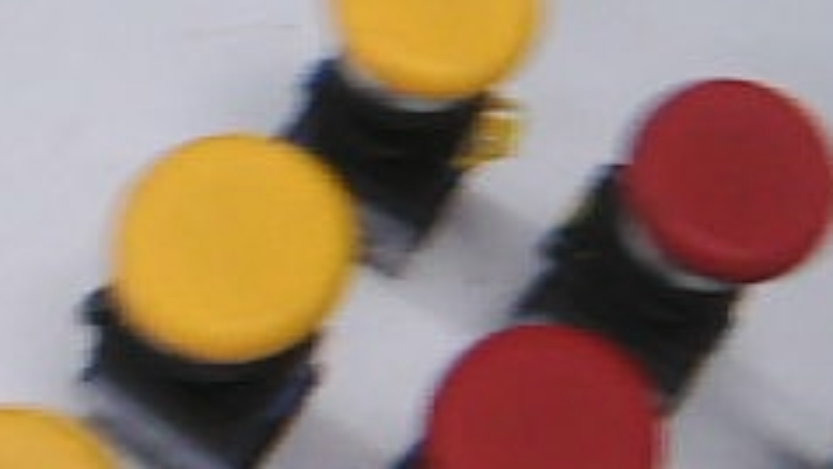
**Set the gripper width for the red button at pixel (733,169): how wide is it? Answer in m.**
0.034

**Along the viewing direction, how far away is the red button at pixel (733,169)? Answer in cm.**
28.5

